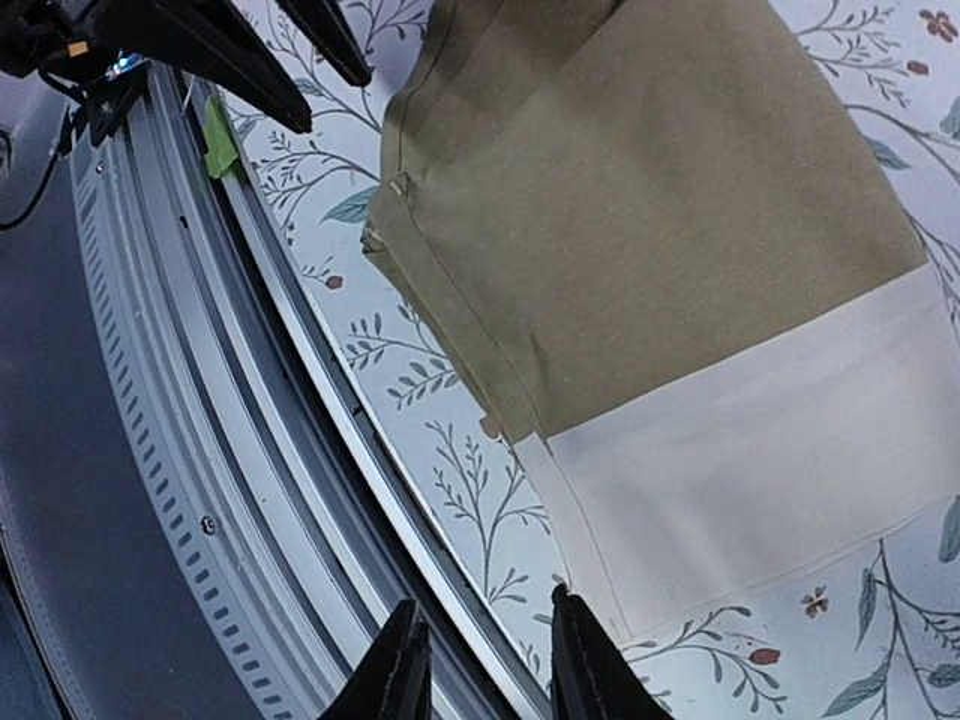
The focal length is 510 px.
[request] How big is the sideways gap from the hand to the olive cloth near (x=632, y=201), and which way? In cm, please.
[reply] 4.6 cm right.
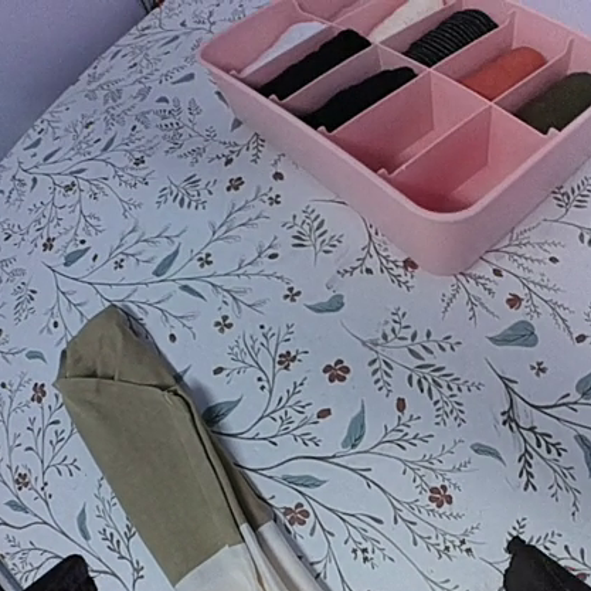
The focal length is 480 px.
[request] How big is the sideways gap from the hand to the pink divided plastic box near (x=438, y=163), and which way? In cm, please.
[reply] 9.6 cm right.
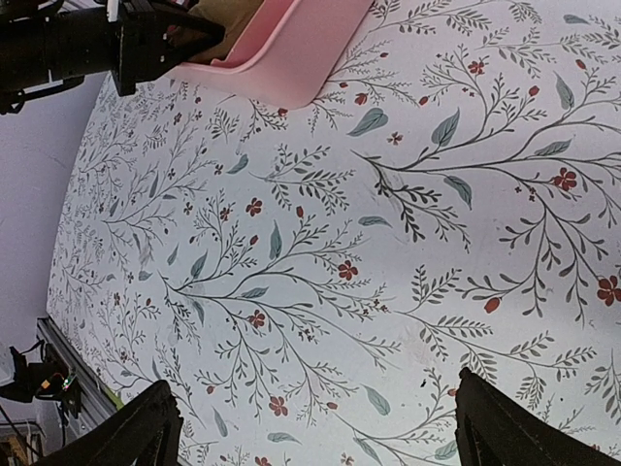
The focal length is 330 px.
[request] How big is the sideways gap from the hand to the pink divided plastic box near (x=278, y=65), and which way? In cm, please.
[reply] 2.4 cm left.
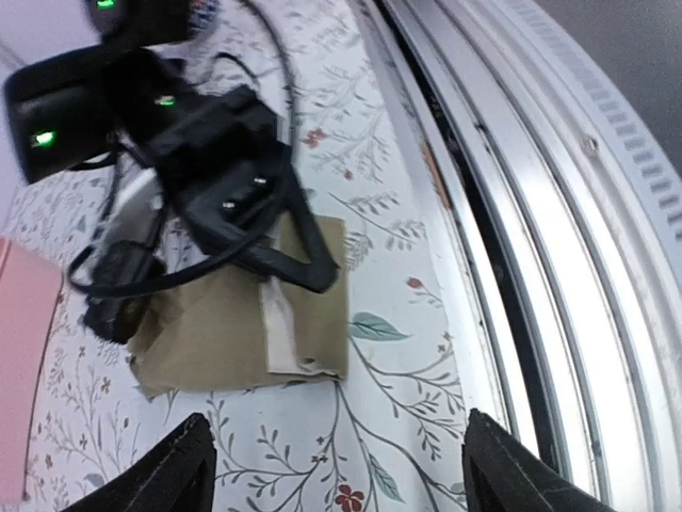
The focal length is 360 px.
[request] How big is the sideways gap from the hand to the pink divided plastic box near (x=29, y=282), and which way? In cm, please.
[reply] 31.3 cm left.
